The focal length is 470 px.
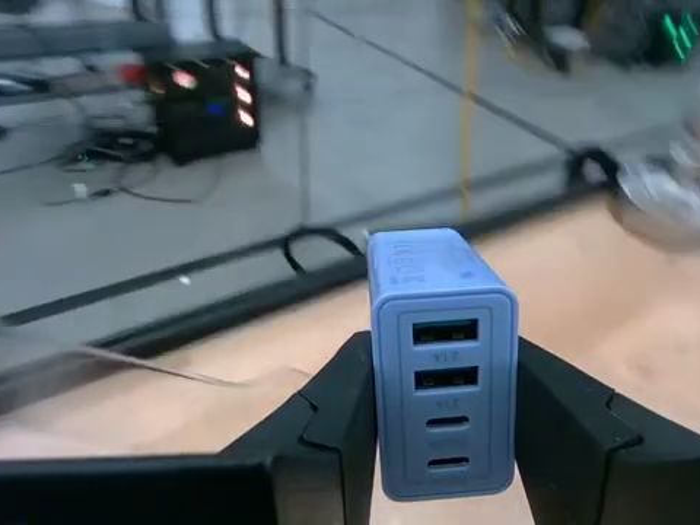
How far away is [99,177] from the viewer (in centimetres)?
219.5

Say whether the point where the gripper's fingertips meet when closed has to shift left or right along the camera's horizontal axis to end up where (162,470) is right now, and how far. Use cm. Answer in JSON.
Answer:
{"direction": "left", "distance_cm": 3.4}

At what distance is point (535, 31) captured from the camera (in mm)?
3983

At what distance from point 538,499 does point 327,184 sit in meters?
2.15

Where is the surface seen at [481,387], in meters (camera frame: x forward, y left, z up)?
(0.085, -0.025, -0.023)

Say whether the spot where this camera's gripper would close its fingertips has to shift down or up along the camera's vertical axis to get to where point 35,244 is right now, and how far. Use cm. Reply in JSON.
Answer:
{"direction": "up", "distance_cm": 8.6}

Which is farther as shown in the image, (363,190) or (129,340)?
(363,190)

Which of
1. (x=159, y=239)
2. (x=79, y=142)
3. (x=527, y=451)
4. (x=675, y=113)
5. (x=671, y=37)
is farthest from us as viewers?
(x=671, y=37)

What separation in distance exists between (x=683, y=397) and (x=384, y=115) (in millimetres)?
2698

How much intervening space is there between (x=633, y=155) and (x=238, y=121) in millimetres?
2185

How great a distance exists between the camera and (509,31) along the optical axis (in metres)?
4.29

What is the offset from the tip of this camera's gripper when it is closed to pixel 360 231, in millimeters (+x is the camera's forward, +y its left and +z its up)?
(1812, -29, 147)

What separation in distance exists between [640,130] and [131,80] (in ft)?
9.72

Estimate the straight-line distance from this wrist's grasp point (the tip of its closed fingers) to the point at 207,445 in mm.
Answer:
248

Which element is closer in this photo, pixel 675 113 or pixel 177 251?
pixel 177 251

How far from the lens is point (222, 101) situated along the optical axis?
7.313 ft

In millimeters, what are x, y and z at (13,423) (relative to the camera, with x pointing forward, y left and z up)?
(319, 213, -103)

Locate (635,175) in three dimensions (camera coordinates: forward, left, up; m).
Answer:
(0.546, -0.348, 0.106)

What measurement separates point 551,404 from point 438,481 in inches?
1.19

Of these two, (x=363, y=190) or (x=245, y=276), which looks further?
(x=363, y=190)

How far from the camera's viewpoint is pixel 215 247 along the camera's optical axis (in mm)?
1821

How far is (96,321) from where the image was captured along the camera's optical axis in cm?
152.6

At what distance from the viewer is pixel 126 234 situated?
1.88 meters

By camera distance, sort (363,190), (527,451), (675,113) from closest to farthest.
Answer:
(527,451) < (363,190) < (675,113)

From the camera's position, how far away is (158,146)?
7.594 ft

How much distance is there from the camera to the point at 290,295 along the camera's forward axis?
396mm

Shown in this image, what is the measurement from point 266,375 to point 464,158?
230.0cm
